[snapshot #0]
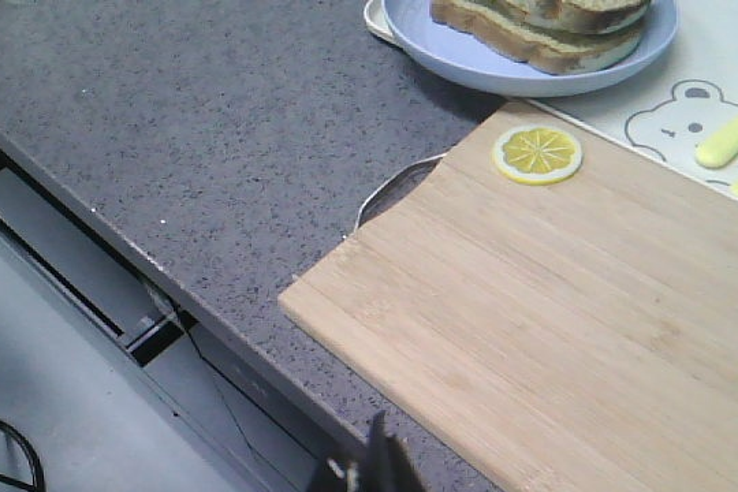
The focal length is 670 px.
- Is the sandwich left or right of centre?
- Right
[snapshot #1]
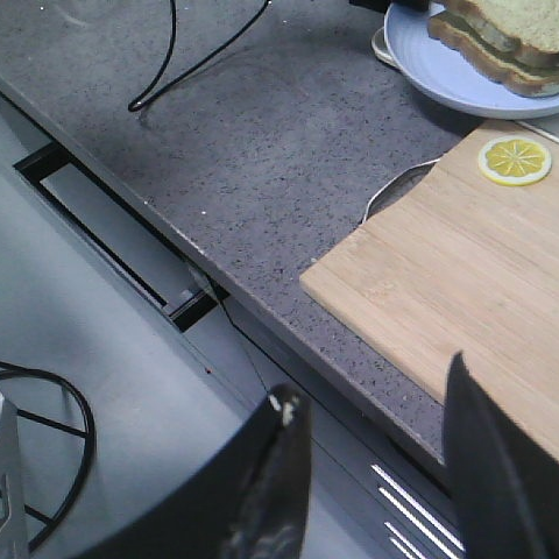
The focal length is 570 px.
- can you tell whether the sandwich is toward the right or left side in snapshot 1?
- Right
